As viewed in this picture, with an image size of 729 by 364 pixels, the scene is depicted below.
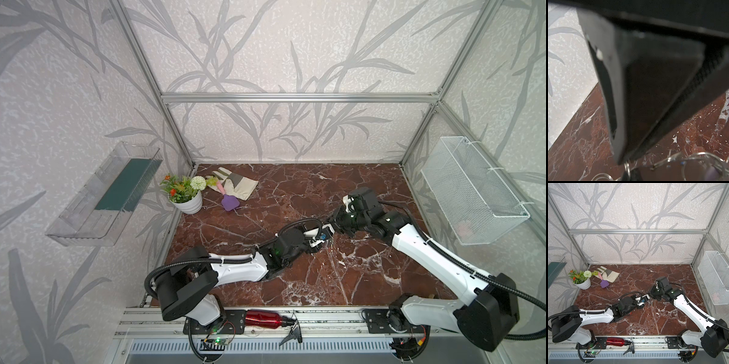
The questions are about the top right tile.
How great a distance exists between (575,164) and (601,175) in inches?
4.31

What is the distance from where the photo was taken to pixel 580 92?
61.0 centimetres

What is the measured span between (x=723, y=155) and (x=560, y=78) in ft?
1.76

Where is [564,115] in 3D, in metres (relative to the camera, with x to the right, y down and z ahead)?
(-0.278, 0.087, 0.569)

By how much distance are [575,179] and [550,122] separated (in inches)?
10.21

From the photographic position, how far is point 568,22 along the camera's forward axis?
56.7 centimetres

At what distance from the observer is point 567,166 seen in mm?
400

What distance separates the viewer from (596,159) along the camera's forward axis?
0.36 meters

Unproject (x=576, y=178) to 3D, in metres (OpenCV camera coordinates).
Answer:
(-0.146, 0.193, 0.358)

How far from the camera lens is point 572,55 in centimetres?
58.3

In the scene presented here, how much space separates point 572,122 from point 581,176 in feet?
0.71

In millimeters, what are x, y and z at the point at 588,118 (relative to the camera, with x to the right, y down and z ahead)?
(-158, 84, 485)

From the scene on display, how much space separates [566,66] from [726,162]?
21.64 inches

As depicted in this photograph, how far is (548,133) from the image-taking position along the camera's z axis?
533 mm

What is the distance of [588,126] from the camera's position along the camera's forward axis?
46.2 centimetres

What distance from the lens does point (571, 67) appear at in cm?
58.1

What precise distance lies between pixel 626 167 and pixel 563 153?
274 mm

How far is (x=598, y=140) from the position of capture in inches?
15.66
